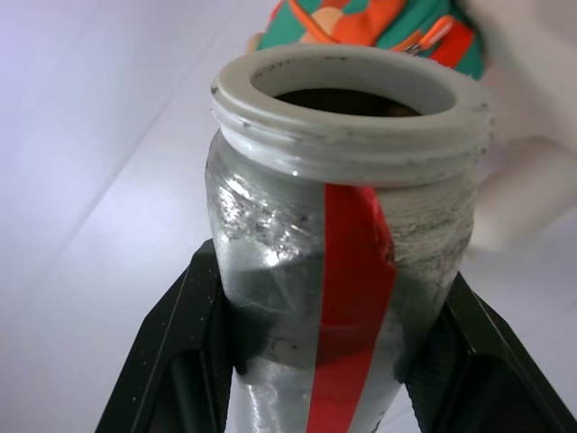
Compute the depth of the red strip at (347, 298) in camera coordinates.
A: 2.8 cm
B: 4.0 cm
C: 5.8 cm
C

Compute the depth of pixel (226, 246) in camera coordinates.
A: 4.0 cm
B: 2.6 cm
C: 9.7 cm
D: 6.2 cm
D

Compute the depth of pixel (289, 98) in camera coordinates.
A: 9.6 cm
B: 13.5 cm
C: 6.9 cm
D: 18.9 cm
C

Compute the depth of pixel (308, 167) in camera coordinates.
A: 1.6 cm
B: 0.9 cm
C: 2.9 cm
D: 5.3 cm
D

